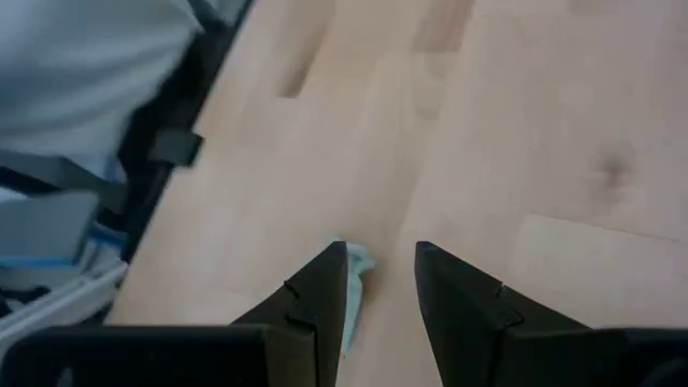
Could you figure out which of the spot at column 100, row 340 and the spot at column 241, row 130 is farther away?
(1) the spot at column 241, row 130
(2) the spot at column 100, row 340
1
